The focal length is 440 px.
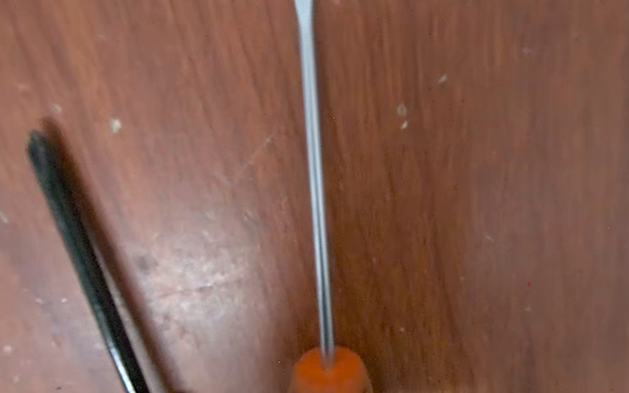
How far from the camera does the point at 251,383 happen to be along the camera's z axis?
0.336 ft

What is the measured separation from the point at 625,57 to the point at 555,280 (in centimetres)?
4.2

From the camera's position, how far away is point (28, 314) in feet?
0.334

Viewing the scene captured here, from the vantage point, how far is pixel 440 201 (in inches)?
3.31

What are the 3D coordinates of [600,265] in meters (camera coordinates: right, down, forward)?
(0.060, 0.014, 0.085)

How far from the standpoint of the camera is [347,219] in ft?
0.287

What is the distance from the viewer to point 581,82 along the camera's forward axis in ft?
0.246

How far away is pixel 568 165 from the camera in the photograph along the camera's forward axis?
7.9 cm

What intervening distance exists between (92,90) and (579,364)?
0.114m

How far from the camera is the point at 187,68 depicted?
82 millimetres

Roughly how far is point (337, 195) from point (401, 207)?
0.013 metres

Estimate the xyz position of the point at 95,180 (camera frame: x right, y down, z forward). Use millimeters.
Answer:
(-41, -3, 90)

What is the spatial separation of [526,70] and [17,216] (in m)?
0.101

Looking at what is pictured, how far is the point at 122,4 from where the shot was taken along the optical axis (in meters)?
0.080

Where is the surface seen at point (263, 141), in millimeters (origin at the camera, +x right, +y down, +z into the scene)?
(-9, -9, 84)

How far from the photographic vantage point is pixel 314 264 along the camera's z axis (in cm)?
9.1

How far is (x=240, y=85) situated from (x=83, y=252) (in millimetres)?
44
